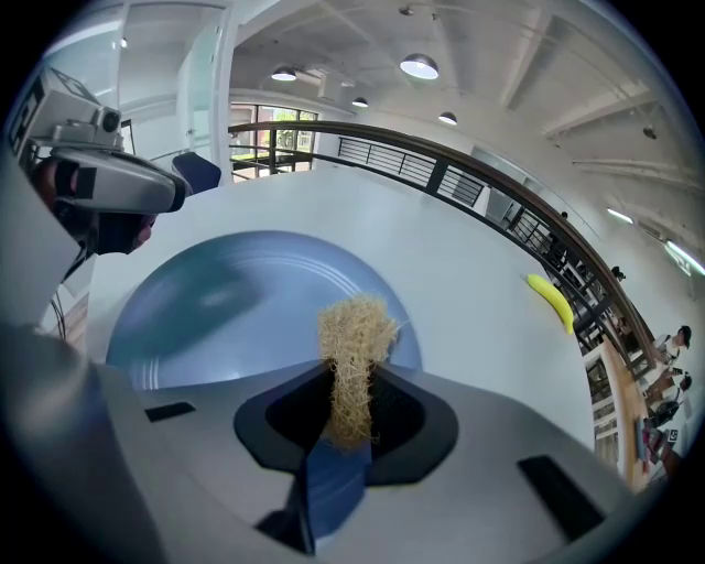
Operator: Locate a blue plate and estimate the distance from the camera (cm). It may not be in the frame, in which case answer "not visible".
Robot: [220, 297], 14.9 cm
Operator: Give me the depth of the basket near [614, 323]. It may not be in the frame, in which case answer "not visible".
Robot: not visible
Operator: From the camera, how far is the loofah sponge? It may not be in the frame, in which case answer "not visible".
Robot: 10.3 cm
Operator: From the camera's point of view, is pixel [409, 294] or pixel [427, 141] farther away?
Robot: pixel [427, 141]
